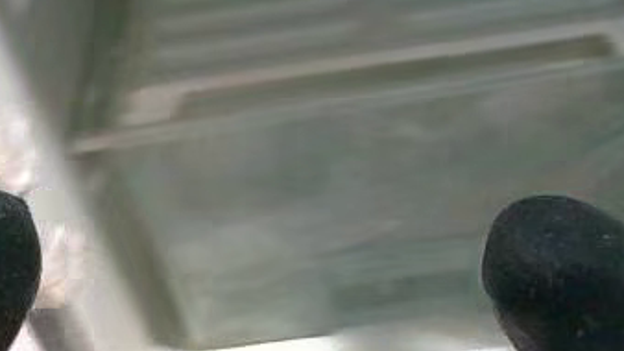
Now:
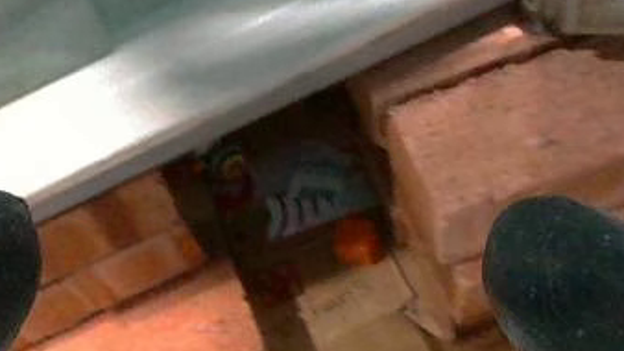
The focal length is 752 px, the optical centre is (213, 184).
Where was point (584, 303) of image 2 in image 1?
on the gripper
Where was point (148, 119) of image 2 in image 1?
out of view
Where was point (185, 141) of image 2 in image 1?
out of view
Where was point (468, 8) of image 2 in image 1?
out of view
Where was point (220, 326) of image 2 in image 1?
out of view
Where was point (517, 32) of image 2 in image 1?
out of view
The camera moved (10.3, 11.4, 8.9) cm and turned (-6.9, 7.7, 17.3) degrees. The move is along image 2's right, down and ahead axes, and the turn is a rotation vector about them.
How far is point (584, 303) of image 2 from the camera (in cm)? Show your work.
Same point in image 1: it moves with the camera, so can't triangulate
Depth by eye ≈ 8.1 cm
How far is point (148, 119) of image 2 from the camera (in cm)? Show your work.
Same point in image 1: out of view, so can't triangulate
Depth by eye ≈ 47.7 cm
